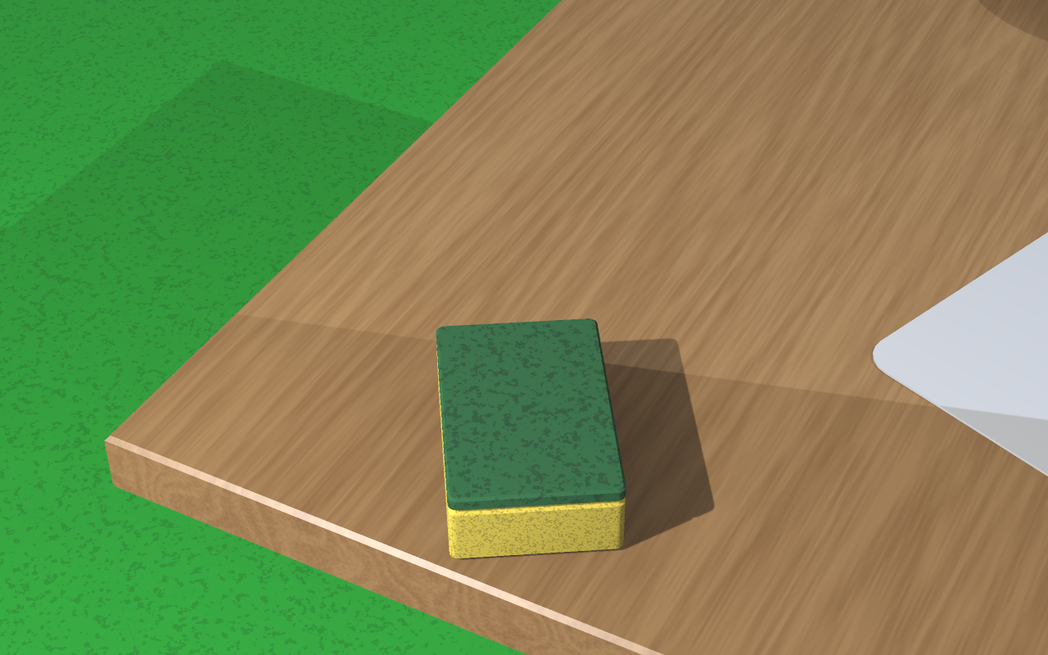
**I need to know: is pixel (x=256, y=119) nearer the camera than the sponge located at (x=528, y=440) is?**
No

**Depth to pixel (x=914, y=223), please.**
829mm

**What depth does the camera see pixel (x=558, y=462) at?**
661mm

**Depth of pixel (x=639, y=364) from the viewer?**
752mm

**In this picture, how far from the camera is pixel (x=512, y=488)?**
651mm

**distance from camera to pixel (x=33, y=42)?**
2581mm

**Next, the distance between the sponge located at (x=528, y=440) and pixel (x=639, y=364).**
98mm

**i need the depth for pixel (x=537, y=290)**
791mm

